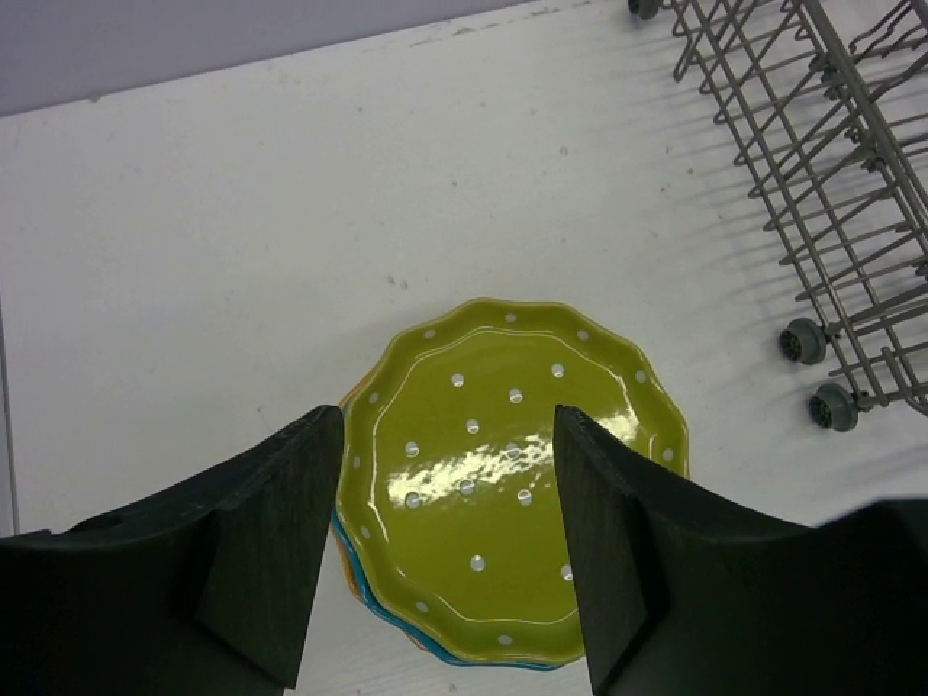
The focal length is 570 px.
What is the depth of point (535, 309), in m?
0.33
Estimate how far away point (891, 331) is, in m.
0.42
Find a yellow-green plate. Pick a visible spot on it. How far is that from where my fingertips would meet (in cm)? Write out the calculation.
Where the fingertips would meet: at (445, 417), depth ≈ 14.9 cm
Yellow-green plate: at (500, 480), depth ≈ 30.9 cm
Forward = object depth - fingertip depth = 30.9 - 14.9 = 16.0 cm
Right of the fingertips ≈ 2.4 cm
Down from the fingertips ≈ 5.2 cm
Distance = √(forward² + right² + down²) = √(16.0² + 2.4² + 5.2²) = 17.0 cm
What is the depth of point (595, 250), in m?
0.45
